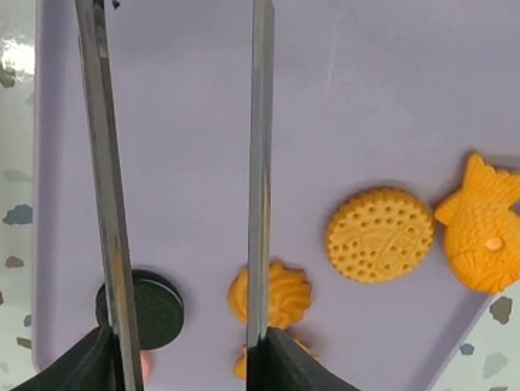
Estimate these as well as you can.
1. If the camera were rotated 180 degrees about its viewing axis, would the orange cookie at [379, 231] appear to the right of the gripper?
no
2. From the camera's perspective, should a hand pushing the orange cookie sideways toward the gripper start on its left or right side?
right
